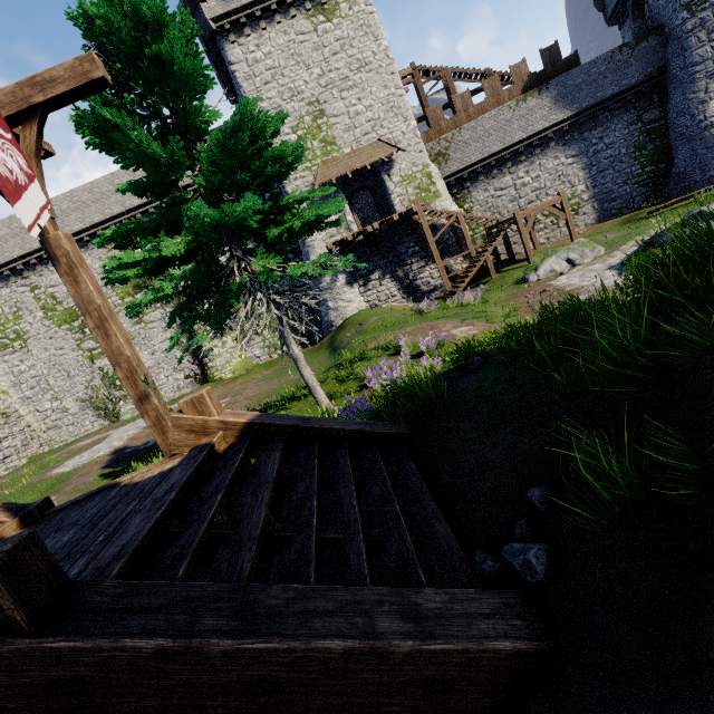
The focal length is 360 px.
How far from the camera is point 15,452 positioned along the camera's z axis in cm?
2445

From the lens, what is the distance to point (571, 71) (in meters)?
23.4

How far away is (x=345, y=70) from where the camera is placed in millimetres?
22578

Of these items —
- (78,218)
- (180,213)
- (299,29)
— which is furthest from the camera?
(78,218)

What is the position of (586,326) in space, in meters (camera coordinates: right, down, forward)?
(2.52, -0.34, 3.92)

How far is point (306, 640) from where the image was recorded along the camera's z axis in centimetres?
175

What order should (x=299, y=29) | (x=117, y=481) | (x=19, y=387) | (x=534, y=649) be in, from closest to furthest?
(x=534, y=649) < (x=117, y=481) < (x=299, y=29) < (x=19, y=387)

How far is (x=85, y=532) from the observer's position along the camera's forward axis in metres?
3.42

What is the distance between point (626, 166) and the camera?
2480cm

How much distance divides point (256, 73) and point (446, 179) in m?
14.2

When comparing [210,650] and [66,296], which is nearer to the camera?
[210,650]

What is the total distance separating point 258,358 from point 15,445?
57.0 ft

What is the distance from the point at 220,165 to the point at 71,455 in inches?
842

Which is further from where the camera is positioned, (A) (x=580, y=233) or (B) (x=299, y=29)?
(A) (x=580, y=233)

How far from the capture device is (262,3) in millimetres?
21250

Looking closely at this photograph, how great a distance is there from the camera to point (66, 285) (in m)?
5.37

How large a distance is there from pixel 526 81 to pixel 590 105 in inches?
179

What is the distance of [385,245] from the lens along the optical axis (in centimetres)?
2509

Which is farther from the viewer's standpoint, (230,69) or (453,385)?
(230,69)

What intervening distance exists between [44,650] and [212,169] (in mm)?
7706

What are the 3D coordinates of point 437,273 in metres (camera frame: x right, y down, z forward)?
(5.57, -5.73, 24.59)

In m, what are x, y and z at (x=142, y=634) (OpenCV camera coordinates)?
(-1.02, 1.32, 1.69)

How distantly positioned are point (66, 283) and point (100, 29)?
4749 millimetres
